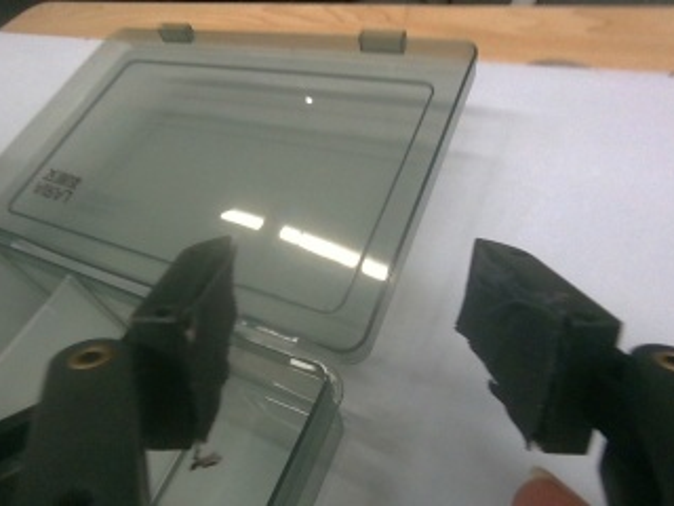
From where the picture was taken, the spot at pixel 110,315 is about 16.5 cm away.
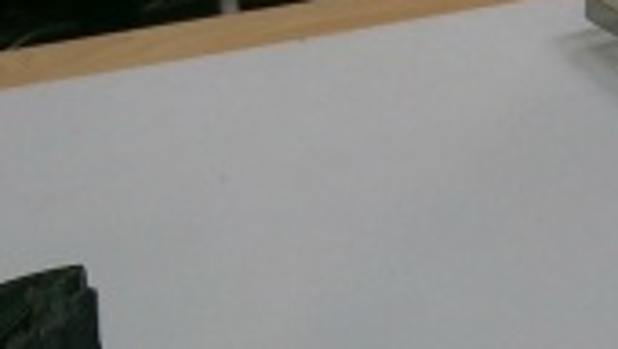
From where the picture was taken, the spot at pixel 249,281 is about 27.2 cm away.
